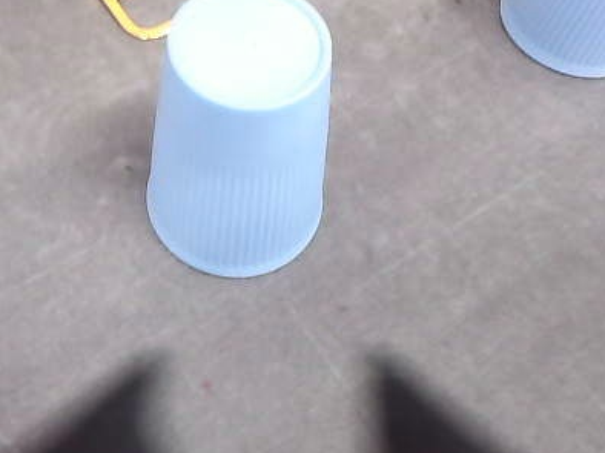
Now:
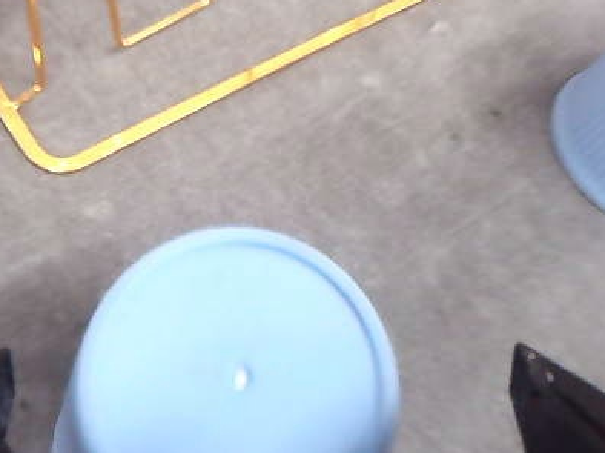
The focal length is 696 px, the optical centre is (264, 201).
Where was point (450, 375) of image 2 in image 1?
[413, 161]
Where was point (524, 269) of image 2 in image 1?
[471, 98]
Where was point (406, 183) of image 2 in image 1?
[386, 45]
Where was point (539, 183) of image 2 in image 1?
[487, 45]
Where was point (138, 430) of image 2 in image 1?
[197, 62]
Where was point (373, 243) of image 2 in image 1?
[361, 82]
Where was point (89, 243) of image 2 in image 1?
hidden
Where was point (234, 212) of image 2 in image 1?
hidden
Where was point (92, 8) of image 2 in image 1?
out of view
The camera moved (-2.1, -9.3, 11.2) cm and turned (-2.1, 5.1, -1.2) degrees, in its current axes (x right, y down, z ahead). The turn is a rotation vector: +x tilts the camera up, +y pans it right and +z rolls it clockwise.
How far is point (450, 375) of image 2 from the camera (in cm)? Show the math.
In image 1: (413, 161)
Lens distortion: small
Without the rotation = (413, 161) rotated by (2.1, -5.1, 1.2) degrees = (351, 139)
Disparity in y = 139 - 375 = -236 px
Pixels from centre = 139 - 201 = -62 px
Depth = (focal length · move down - pixels from centre · move ahead) / disparity = (696 · (-9.3) - (-62) · 11.2) / (-236) = (-6472.8 - (-694.4)) / (-236) = -5778.4 / (-236) = 24.5 cm
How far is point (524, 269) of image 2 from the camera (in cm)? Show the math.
In image 1: (471, 98)
Lens distortion: small
Without the rotation = (471, 98) rotated by (2.1, -5.1, 1.2) degrees = (408, 78)
Disparity in y = 78 - 269 = -191 px
Pixels from centre = 78 - 201 = -123 px
Depth = (focal length · move down - pixels from centre · move ahead) / disparity = (696 · (-9.3) - (-123) · 11.2) / (-191) = (-6472.8 - (-1377.6)) / (-191) = -5095.2 / (-191) = 26.7 cm
